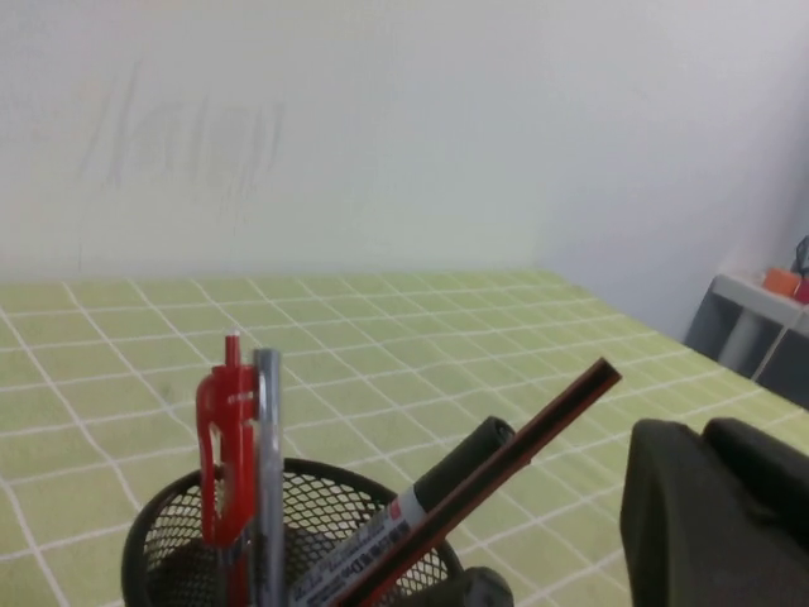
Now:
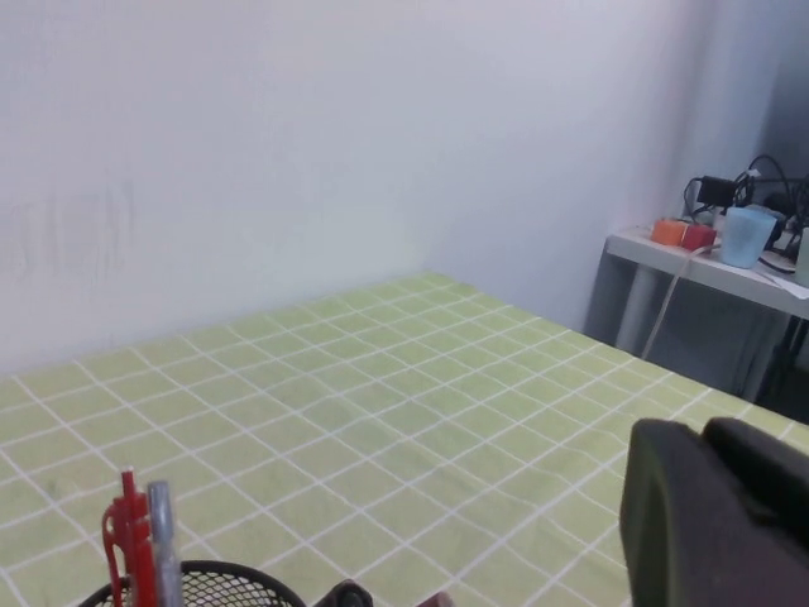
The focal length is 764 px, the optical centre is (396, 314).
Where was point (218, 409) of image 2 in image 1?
[333, 350]
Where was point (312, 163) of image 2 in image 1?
[455, 126]
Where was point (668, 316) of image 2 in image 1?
[766, 369]
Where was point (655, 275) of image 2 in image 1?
[761, 322]
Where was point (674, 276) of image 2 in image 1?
[783, 326]
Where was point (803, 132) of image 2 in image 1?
out of view
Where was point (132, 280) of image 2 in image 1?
[260, 208]
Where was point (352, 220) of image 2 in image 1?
[479, 196]
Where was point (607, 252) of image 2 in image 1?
[712, 291]
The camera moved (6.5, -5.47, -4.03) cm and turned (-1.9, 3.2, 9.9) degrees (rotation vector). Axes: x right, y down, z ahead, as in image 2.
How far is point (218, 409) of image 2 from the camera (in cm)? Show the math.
Same point in image 1: (333, 350)
Lens distortion: small
Corrected for the turn = (333, 350) rotated by (1.9, -3.2, -9.9) degrees = (295, 339)
Shift in x = 295 - 218 = 77 px
Pixels from centre = 295 - 396 = -101 px
Depth = (focal length * move right - pixels from centre * move ahead) / shift = (764 * 6.5 - (-101) * (-4.03)) / 77 = (4966 - 407.03) / 77 = 4558.97 / 77 = 59.2 cm
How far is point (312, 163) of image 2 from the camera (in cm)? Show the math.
Same point in image 1: (455, 126)
Lens distortion: small
Corrected for the turn = (455, 126) rotated by (1.9, -3.2, -9.9) degrees = (377, 96)
Shift in y = 96 - 163 = -67 px
Pixels from centre = 96 - 314 = -218 px
Depth = (focal length * move down - pixels from centre * move ahead) / shift = (764 * (-5.47) - (-218) * (-4.03)) / (-67) = (-4179.08 - 878.54) / (-67) = -5057.62 / (-67) = 75.5 cm
